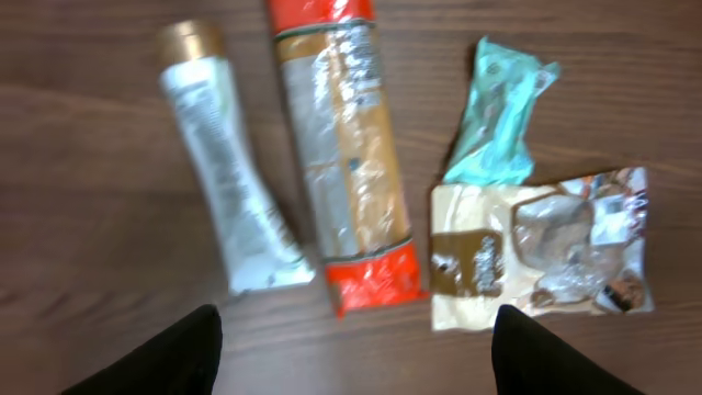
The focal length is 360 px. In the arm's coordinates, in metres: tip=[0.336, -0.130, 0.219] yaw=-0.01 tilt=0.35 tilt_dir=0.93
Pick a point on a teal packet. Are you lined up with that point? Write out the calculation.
Teal packet: pixel (490, 159)
Spot straight below the gripper: (296, 191)
Offset right in the image ≈ 0.167 m
Offset up in the image ≈ 0.031 m
Image right, in the arm's axes = (cos(yaw), sin(yaw)) = (cos(-0.01), sin(-0.01)) = (1.000, -0.010)
Image up, in the arm's axes = (-sin(yaw), cos(yaw)) = (0.010, 1.000)
Move = offset right * image right + offset up * image up = 0.167 * (1.000, -0.010) + 0.031 * (0.010, 1.000) = (0.167, 0.029) m
New position = tip + move = (0.336, -0.130) + (0.167, 0.029) = (0.503, -0.101) m
Distance to move = sqrt(0.167^2 + 0.029^2) = 0.169 m
Lined up (within 0.02 m)? 0.169 >= 0.02, so no
